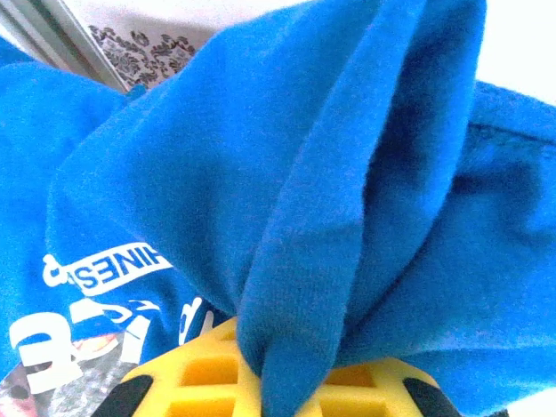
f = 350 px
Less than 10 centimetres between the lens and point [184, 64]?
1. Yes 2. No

2

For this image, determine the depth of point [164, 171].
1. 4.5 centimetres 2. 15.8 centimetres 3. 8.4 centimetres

3

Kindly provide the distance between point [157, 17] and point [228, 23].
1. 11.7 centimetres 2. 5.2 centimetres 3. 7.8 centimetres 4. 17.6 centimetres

2

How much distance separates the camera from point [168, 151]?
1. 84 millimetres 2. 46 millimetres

1

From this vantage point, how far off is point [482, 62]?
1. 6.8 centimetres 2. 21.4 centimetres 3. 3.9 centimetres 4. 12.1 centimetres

2

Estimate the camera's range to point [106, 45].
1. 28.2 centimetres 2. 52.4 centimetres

1

